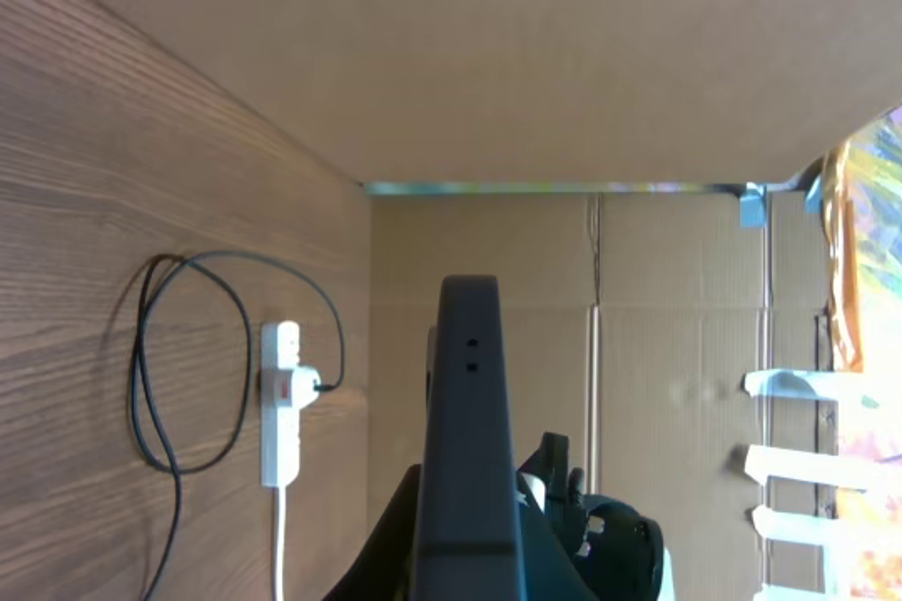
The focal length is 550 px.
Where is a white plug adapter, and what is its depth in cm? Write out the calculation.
Position in the image: (289, 378)
Edges: (290, 321), (290, 483)
Apparent size = 483 − 321 = 162 px
Real size ≈ 21.0 cm
Distance from the camera = focal length × real size ÷ apparent size = 550 × 21.0 ÷ 162 = 71.3 cm
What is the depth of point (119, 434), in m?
0.449
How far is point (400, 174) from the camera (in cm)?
94.7
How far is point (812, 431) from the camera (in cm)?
94.4
